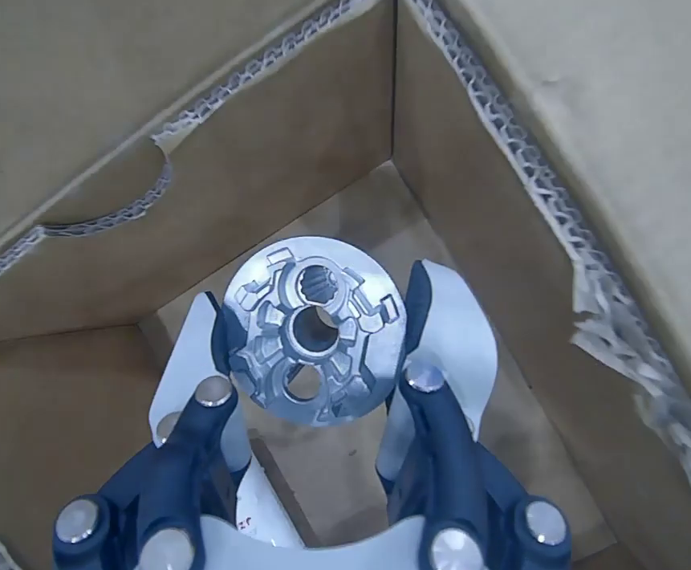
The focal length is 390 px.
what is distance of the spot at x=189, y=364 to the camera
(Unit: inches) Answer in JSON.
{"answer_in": 3.8}
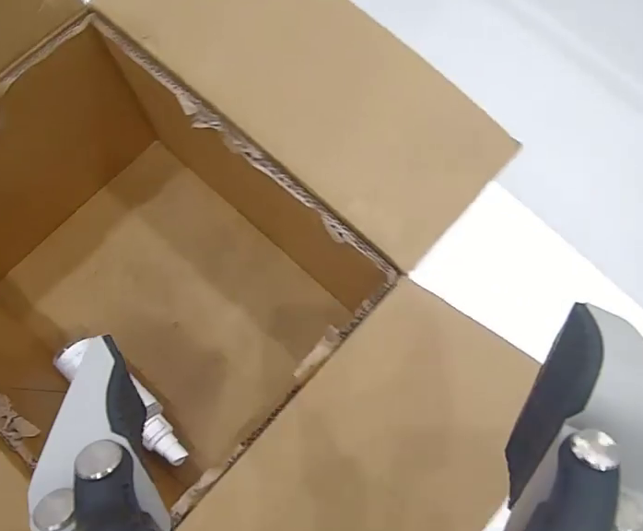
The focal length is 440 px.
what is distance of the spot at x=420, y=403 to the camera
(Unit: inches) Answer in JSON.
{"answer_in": 9.5}
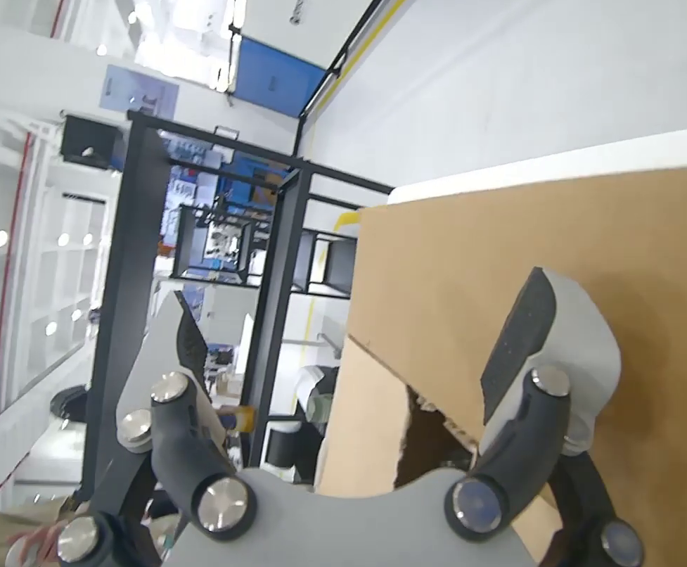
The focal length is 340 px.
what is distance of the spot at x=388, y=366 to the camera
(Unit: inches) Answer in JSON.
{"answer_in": 9.8}
